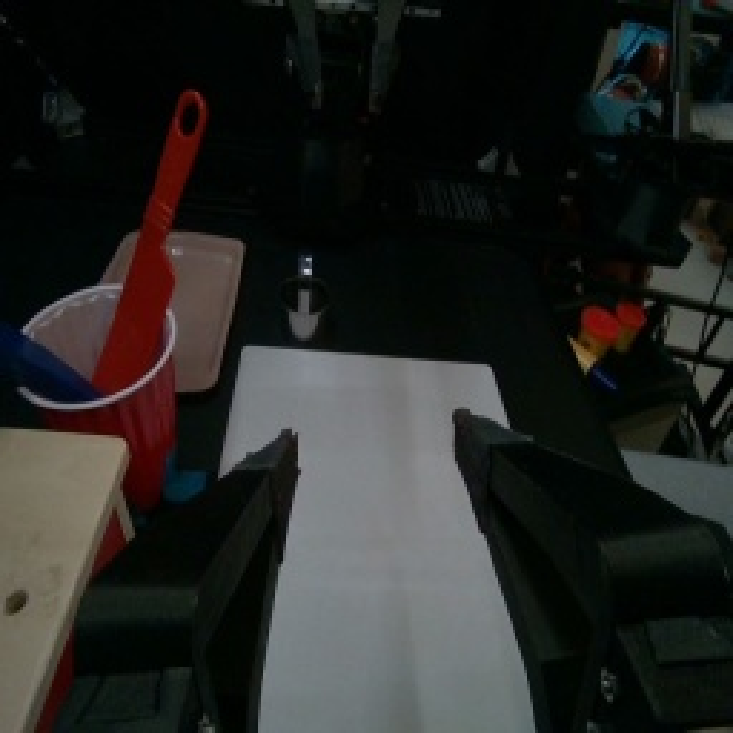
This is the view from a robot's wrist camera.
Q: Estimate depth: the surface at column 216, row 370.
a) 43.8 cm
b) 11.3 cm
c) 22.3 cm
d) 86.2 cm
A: a
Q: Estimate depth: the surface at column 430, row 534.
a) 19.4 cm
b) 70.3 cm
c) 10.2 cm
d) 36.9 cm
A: d
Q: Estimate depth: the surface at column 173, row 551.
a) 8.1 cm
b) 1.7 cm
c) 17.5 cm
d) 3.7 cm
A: a
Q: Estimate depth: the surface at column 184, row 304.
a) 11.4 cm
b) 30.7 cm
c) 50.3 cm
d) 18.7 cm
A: c
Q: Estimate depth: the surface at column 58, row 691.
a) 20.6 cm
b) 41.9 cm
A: a
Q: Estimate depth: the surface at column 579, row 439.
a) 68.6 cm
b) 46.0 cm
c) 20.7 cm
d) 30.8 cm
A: b
